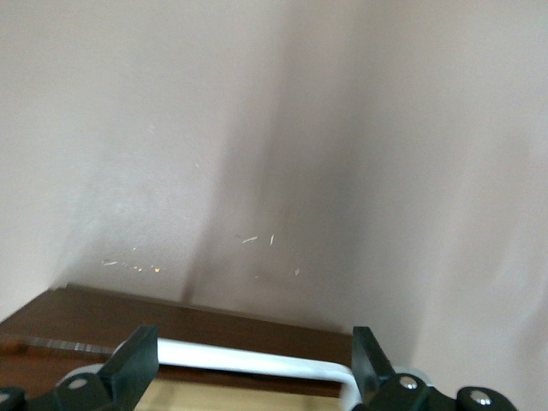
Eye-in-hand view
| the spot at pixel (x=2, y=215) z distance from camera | 30.5 centimetres |
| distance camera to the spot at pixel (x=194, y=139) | 33.5 centimetres |
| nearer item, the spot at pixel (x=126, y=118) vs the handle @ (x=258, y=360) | The handle @ (x=258, y=360) |
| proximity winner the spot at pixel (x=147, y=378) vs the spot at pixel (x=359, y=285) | The spot at pixel (x=147, y=378) |
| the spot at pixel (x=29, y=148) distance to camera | 30.5 centimetres |
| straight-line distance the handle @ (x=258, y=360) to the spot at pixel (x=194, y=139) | 22.0 centimetres |
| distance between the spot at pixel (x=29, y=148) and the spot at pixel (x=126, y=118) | 9.0 centimetres |
